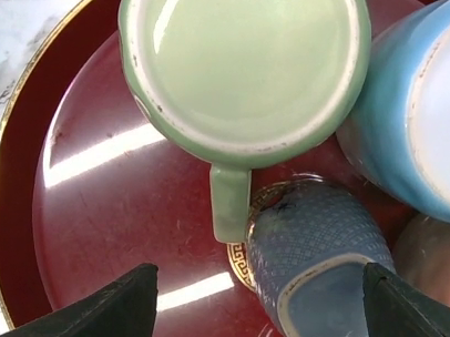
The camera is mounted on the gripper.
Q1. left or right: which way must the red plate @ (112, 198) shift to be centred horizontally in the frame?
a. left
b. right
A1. b.

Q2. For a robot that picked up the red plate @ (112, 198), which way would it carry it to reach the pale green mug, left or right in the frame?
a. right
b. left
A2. a.

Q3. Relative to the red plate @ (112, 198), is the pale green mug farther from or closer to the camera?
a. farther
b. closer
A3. b.

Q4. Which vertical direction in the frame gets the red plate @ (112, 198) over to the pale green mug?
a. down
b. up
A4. b.

